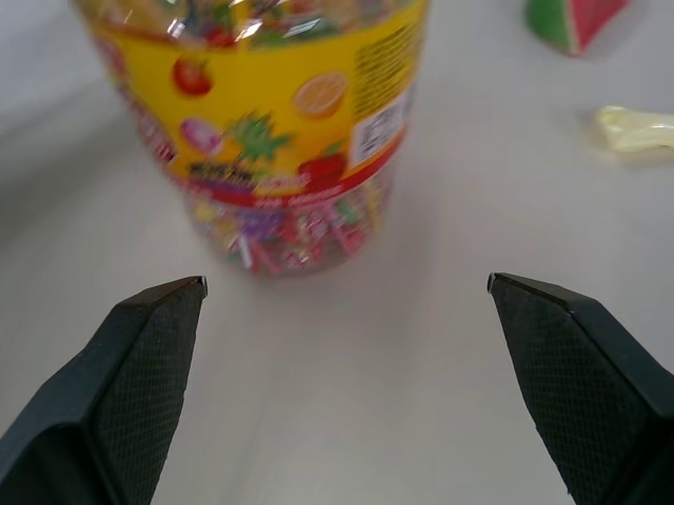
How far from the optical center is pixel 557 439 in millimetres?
73

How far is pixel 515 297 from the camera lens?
0.091 metres

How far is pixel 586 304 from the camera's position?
73 millimetres

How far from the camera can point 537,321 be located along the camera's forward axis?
0.081m

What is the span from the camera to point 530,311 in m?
0.084

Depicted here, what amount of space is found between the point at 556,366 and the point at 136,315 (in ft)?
0.244

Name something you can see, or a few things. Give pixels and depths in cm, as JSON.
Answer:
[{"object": "jar", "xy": [276, 125], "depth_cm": 13.5}]

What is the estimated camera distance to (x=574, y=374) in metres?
0.068

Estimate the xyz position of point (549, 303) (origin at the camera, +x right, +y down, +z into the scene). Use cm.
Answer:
(4.1, 1.0, 7.7)

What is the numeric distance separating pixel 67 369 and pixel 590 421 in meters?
0.081

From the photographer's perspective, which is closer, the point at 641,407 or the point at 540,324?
the point at 641,407

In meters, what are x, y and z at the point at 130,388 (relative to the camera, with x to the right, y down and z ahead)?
(-0.031, 0.021, 0.063)

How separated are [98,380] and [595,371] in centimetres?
7.4

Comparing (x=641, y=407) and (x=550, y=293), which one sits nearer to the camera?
(x=641, y=407)

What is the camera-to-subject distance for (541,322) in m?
0.079

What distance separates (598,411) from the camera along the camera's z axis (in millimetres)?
63
